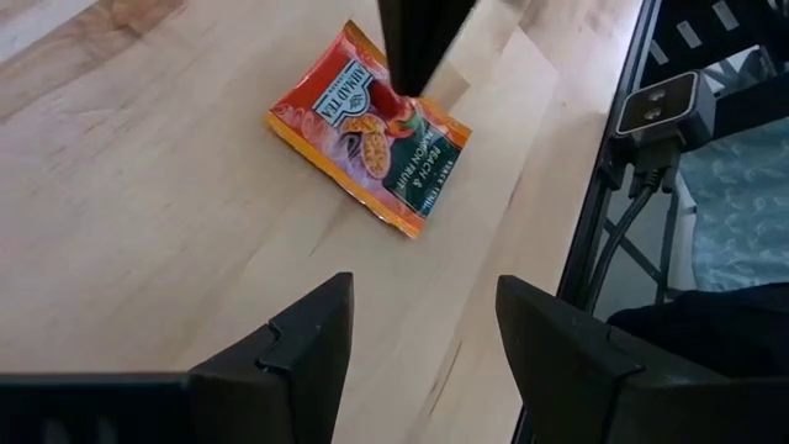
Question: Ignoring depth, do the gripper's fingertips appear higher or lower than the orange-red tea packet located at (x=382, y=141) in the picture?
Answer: lower

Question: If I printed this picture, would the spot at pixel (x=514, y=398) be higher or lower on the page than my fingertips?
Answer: lower

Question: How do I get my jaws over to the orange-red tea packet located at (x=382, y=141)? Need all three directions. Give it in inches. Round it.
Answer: left by 1 in, up by 1 in, forward by 3 in

